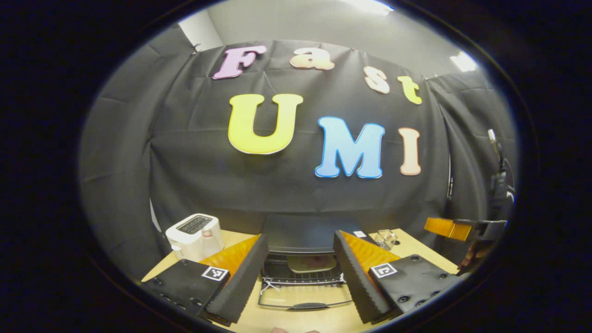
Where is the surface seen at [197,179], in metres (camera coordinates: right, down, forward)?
(-0.499, 0.055, 0.626)

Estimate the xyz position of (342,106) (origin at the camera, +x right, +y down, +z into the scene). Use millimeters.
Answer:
(234, -366, 656)

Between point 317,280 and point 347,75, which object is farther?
point 347,75

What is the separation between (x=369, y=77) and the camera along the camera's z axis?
25.10 inches

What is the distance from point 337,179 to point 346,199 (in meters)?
0.13

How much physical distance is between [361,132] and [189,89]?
1.02 m

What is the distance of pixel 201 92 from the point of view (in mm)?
591

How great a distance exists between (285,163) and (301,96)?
382 mm

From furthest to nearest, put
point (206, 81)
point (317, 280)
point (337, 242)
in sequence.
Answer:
point (206, 81), point (317, 280), point (337, 242)

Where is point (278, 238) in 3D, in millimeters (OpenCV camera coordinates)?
(-50, 225, 385)

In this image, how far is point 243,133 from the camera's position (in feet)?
2.06

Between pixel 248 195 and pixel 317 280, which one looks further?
pixel 248 195

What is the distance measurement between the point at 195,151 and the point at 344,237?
752 mm

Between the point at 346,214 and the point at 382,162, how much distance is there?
1.202 ft

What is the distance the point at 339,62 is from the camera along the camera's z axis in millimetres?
620

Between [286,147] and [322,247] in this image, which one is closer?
[322,247]

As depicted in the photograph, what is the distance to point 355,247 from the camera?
104 millimetres

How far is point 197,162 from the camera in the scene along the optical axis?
2.026ft

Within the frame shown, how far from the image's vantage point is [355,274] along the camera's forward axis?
6.6cm

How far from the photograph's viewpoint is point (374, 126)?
0.66 meters

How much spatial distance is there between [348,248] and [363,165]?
0.65 m

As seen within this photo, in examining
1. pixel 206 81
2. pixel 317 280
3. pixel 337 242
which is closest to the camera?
pixel 337 242

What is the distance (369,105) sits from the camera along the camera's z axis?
2.167 feet
